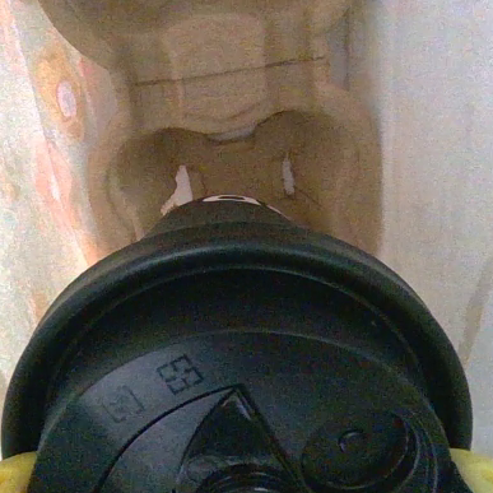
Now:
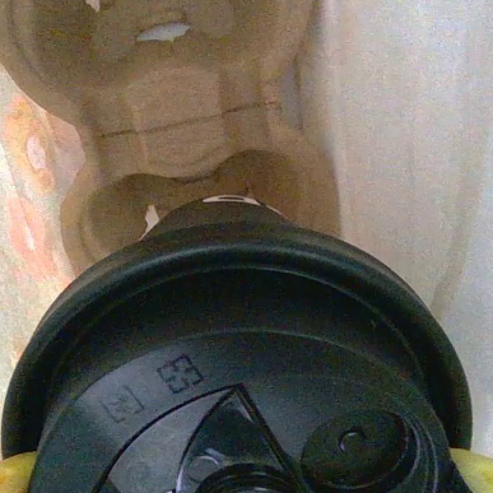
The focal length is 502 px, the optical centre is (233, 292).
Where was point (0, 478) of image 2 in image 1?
on the gripper
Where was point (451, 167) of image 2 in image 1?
out of view
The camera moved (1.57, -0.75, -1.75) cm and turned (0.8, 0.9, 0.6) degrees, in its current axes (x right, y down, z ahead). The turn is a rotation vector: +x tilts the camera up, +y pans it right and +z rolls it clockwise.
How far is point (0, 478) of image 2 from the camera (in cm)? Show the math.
Match in image 1: it moves with the camera, so can't triangulate
Depth ≈ 8.0 cm
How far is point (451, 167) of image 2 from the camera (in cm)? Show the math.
Match in image 1: out of view, so can't triangulate
Depth ≈ 23.1 cm
